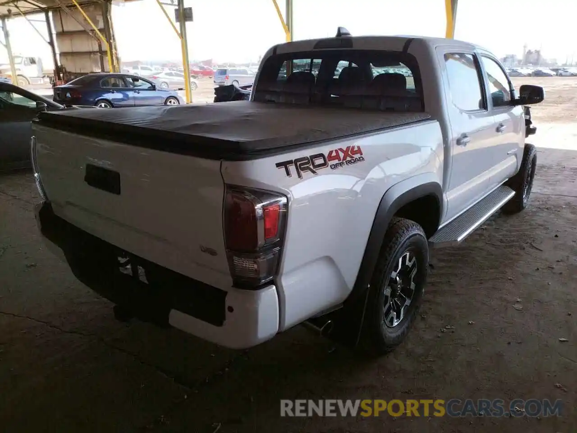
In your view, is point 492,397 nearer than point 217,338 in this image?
No

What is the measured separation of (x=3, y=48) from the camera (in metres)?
26.2

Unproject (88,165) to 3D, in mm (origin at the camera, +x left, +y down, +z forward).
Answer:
(984, -251, 2143)

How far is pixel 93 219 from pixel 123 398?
3.17 ft

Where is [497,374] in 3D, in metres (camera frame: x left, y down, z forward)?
(-1.21, 0.91, 2.53)

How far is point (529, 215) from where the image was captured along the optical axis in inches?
205

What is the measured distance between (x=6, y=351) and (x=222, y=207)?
205 centimetres

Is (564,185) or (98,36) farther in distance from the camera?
(98,36)

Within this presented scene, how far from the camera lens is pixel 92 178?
6.99 feet

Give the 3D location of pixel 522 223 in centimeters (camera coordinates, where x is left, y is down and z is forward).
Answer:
(-265, 8, 494)

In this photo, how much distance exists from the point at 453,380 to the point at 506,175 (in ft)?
8.67

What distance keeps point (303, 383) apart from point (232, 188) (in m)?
1.38

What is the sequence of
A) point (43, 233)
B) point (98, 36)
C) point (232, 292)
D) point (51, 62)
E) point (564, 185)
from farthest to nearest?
point (51, 62) → point (98, 36) → point (564, 185) → point (43, 233) → point (232, 292)

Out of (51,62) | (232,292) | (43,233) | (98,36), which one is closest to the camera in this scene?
(232,292)

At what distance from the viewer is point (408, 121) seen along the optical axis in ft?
8.23

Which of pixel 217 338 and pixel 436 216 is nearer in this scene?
pixel 217 338

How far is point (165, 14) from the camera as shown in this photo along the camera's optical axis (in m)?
15.0

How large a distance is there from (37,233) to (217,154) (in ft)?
12.5

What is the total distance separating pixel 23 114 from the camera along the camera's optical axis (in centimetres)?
677

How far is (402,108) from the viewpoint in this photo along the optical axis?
306cm

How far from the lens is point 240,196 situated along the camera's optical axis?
5.22 feet

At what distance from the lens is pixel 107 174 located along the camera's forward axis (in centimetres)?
203

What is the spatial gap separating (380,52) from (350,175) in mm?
1669
